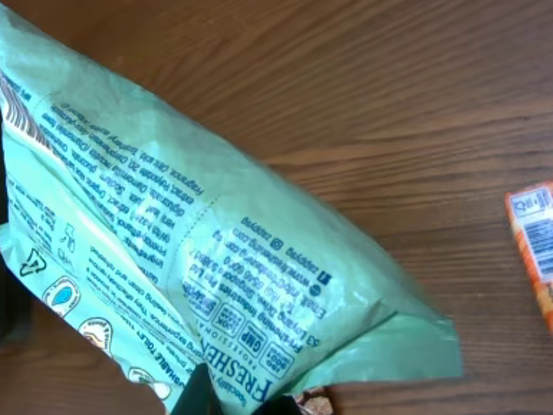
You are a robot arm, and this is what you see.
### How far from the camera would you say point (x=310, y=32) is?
About 37.7 cm from the camera.

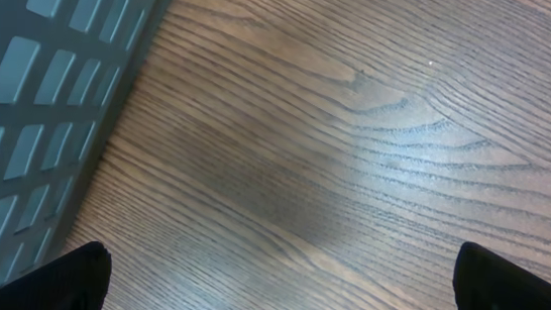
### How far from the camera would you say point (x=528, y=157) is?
About 22.0 cm from the camera.

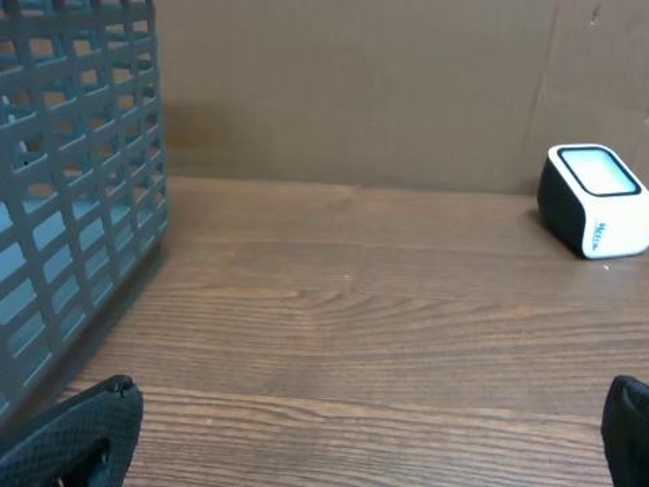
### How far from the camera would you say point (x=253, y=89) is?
About 58.2 cm from the camera.

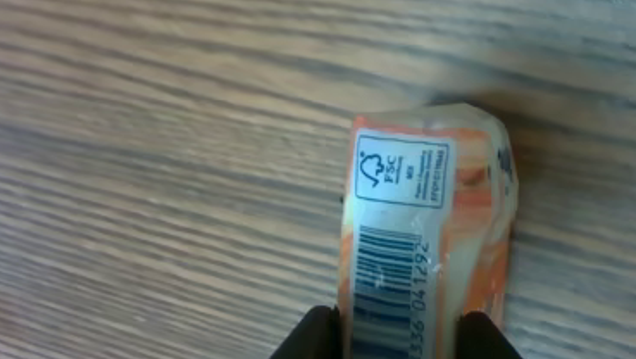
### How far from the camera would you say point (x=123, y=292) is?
About 18.5 cm from the camera.

